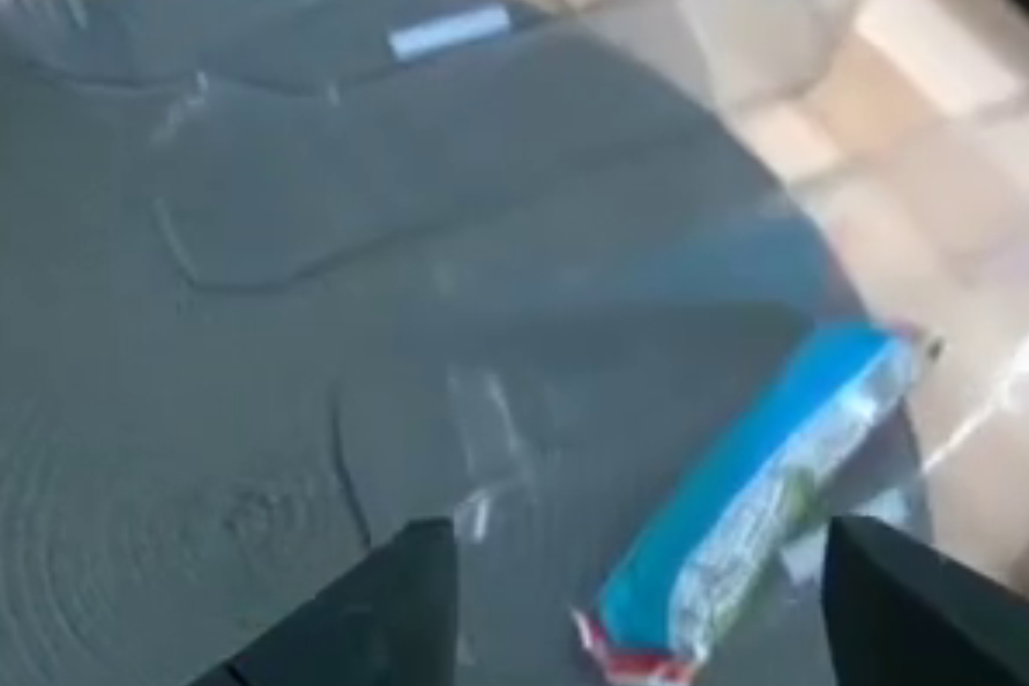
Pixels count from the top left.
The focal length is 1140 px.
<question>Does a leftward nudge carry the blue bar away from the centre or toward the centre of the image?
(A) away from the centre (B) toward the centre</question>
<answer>B</answer>
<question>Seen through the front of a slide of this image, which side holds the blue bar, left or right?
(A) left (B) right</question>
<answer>B</answer>
